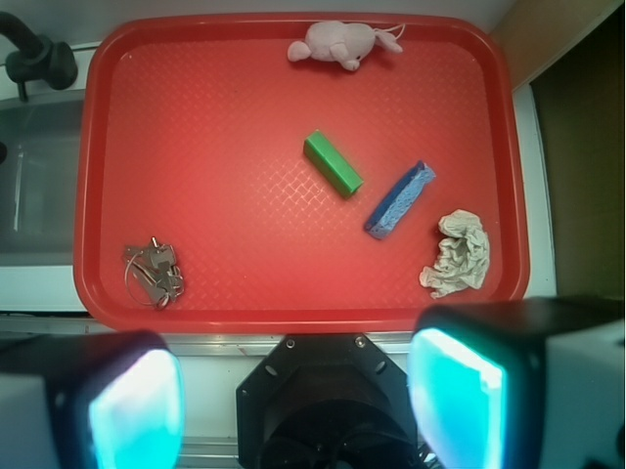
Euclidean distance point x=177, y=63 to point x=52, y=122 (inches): 6
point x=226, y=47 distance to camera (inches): 13
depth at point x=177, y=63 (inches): 13
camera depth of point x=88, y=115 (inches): 12
